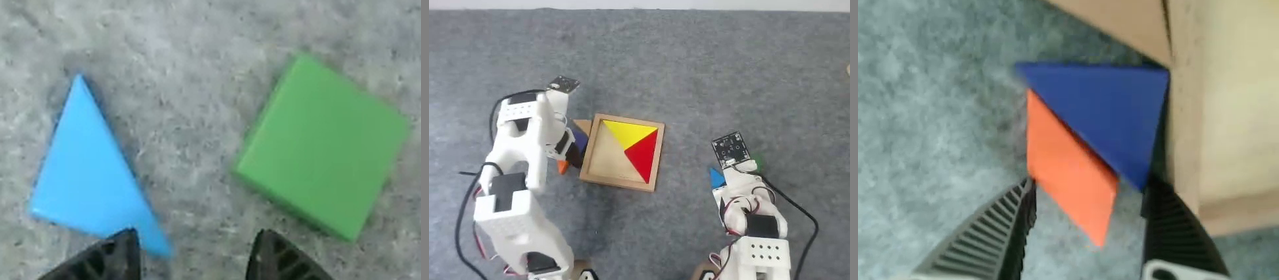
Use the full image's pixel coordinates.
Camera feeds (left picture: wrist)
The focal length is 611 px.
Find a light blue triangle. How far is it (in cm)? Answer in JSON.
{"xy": [90, 173], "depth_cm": 14.2}
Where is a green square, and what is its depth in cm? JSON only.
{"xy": [322, 147], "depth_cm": 15.3}
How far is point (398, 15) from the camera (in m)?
0.174
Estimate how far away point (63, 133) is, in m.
0.142
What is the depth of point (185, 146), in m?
0.156
